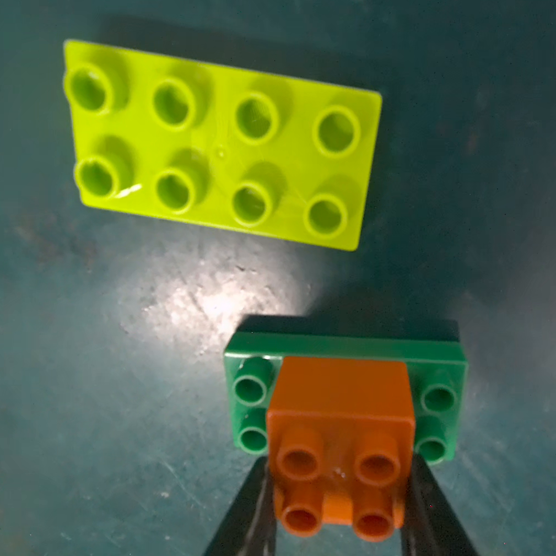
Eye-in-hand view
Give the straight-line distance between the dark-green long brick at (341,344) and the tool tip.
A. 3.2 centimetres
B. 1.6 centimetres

A

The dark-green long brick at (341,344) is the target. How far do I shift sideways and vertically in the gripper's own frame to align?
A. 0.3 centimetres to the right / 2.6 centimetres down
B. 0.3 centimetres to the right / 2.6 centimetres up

B

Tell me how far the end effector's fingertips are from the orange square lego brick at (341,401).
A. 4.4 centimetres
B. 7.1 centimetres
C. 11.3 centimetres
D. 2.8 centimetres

D

